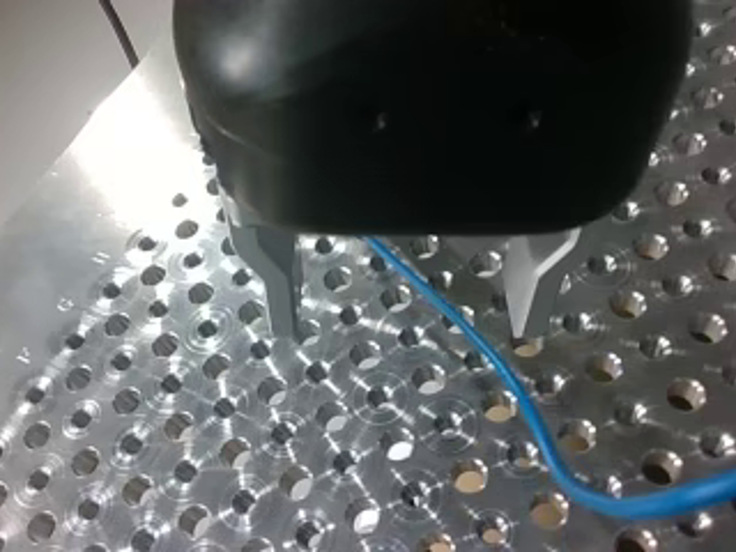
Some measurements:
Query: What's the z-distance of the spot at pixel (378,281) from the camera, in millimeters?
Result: 211mm.
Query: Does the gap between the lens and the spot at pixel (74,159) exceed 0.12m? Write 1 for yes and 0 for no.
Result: 1
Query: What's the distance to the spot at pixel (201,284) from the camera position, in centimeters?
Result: 22.4cm.
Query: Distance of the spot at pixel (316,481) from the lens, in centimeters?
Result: 18.2cm.
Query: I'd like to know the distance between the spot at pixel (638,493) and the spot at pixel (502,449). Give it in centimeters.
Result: 3.3cm.
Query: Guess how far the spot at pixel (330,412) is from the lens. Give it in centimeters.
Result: 19.1cm.
